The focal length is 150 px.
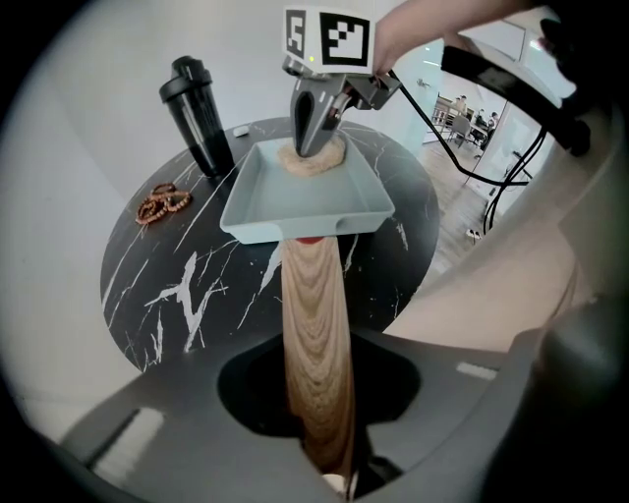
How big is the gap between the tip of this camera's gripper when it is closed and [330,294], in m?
0.04

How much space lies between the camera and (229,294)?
12.4cm

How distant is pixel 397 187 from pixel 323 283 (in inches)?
7.74

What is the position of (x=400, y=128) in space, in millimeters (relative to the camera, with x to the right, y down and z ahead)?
(903, -1285, 1174)

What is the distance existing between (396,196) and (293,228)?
156mm

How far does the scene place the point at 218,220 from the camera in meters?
0.17

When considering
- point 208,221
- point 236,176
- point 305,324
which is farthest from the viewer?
point 236,176

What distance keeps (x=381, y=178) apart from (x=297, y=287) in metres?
0.21

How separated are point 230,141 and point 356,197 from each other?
0.44 meters

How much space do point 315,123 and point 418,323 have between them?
9.87 inches

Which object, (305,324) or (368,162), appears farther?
(368,162)

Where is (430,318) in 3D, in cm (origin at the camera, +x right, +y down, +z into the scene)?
(11.5, 6.9, 11.7)

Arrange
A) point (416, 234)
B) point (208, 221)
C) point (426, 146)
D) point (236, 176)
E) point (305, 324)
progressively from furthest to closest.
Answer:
1. point (426, 146)
2. point (236, 176)
3. point (208, 221)
4. point (416, 234)
5. point (305, 324)

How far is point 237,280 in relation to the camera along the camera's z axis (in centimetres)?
13.1

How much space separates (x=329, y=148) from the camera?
20.4 cm

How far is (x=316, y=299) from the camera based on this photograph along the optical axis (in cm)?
8.5

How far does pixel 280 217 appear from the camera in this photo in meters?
0.17

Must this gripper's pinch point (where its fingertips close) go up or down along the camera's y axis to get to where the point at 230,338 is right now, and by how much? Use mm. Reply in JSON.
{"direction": "down", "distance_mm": 22}

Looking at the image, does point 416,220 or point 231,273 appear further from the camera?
point 416,220

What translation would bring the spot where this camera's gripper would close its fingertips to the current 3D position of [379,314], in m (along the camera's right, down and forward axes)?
(0.046, 0.001, 0.002)

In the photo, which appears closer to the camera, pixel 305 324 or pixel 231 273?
pixel 305 324

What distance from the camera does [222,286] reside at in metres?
0.13

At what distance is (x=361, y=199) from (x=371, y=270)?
9.3cm

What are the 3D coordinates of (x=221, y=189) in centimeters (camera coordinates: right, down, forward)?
(-15.4, -10.1, 21.3)

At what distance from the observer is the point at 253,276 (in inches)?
5.23

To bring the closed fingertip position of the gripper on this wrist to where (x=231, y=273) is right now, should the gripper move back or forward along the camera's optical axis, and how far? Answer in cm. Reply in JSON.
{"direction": "forward", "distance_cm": 2.5}

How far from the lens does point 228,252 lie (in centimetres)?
14.7
